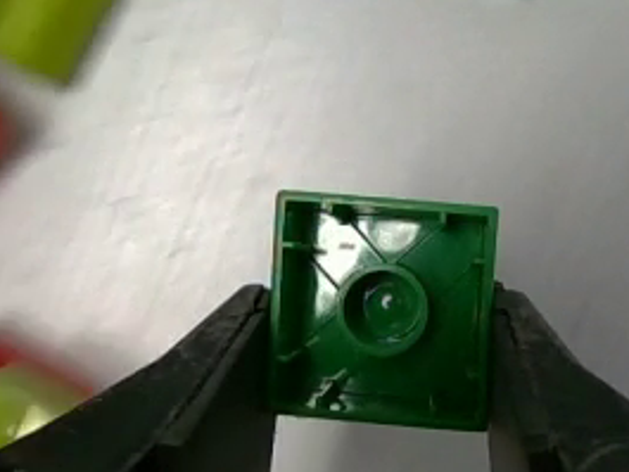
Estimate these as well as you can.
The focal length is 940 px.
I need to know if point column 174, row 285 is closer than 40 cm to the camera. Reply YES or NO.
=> YES
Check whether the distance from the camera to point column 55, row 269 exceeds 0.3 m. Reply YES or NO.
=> NO
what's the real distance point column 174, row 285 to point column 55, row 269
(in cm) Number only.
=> 2.7
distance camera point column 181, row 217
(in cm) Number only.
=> 21.9
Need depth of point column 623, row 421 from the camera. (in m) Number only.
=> 0.089
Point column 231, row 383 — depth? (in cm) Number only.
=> 10.9
